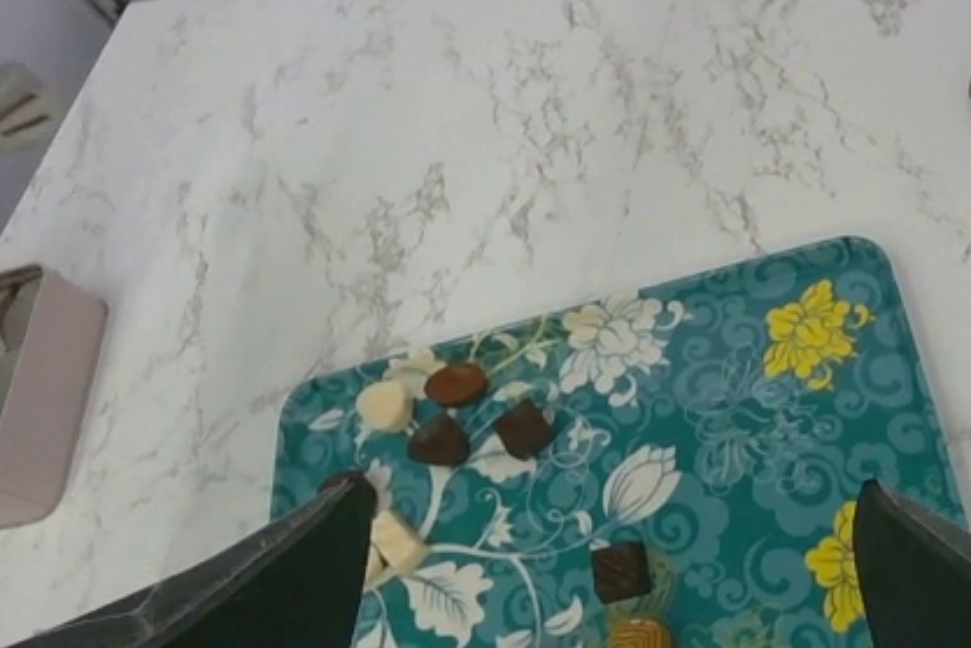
**Question:** Is the dark square beyond a 10 centimetres straight-line reach from the fingertips of the gripper?
A: Yes
B: No
**Answer:** A

**Question:** Which way along the left-right axis of the frame is the hand from the caramel round?
A: right
B: left
**Answer:** B

